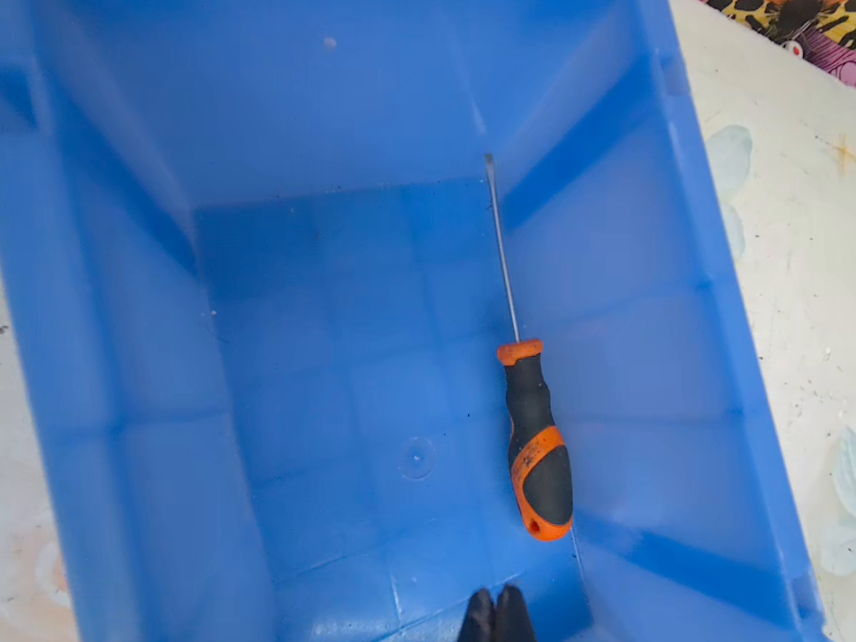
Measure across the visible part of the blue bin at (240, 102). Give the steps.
True span ≈ 15.1 cm
Edge pixels: (33, 411), (729, 256)
Span in pixels = √((729 − 33)² + (411 − 256)²) = 713 px
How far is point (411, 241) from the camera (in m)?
0.21
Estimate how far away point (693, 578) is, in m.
0.16
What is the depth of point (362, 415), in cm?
19.8
